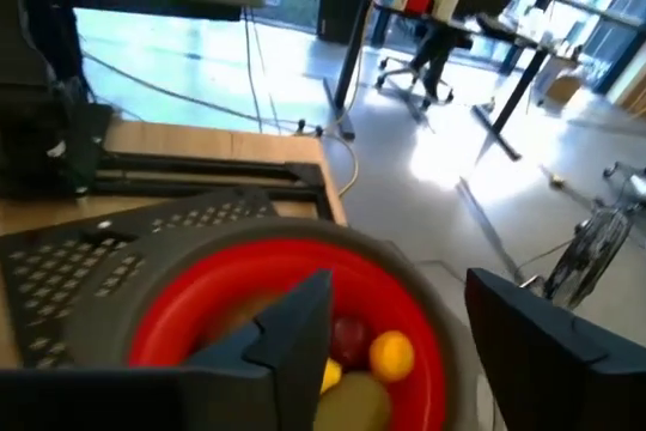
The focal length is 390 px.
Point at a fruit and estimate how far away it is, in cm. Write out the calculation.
Position in the image: (391, 351)
Edges: (392, 331), (392, 381)
Apparent size = 381 - 331 = 50 px
Actual size: about 3.2 cm
Depth = focal length * actual size / apparent size = 390 * 3.2 / 50 = 25.0 cm
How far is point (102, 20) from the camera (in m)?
2.59
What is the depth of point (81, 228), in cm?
30.9
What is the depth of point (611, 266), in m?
2.32
